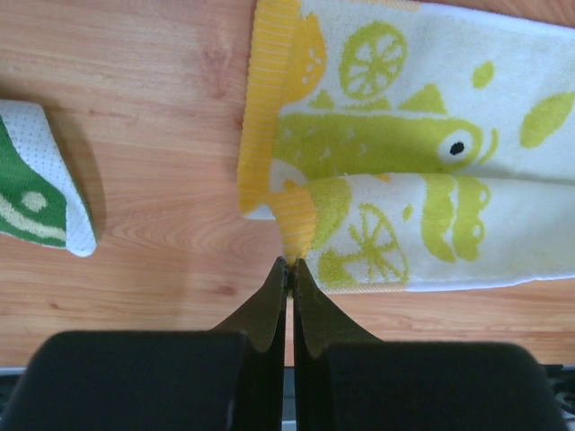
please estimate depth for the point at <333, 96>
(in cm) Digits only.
18.9
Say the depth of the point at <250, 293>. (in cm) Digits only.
28.5
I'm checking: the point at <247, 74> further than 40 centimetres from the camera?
no
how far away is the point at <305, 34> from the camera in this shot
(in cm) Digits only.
16.8
